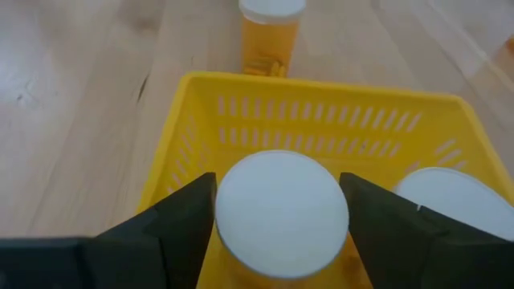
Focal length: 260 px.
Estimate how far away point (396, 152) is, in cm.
16.8
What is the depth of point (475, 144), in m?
0.124
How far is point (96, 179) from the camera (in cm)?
16.3
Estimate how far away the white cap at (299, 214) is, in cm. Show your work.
Physical size ≈ 4.5 cm
Opposite edges: (215, 214), (348, 214)
Size in the image = 348 - 215 = 133 px
Depth = focal length · physical size / size in the image = 260 · 4.5 / 133 = 8.8 cm
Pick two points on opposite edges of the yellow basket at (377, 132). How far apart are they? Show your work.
Physical size ≈ 15.3 cm
Opposite edges: (160, 141), (486, 135)
Size in the image = √((486 - 160)² + (141 - 135)²) = 326 px
